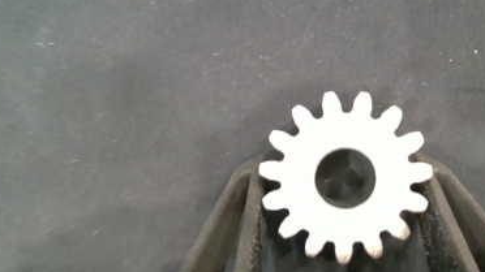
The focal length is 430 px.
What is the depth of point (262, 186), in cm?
10.9
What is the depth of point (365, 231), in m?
0.102
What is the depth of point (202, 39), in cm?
12.9
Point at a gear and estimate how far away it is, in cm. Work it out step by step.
Position in the image: (343, 130)
Edge pixels: (267, 178), (428, 178)
Size in pixels = 428 − 267 = 161 px
Physical size ≈ 4.0 cm
Distance from the camera = focal length × physical size ÷ size in pixels = 430 × 4.0 ÷ 161 = 10.7 cm
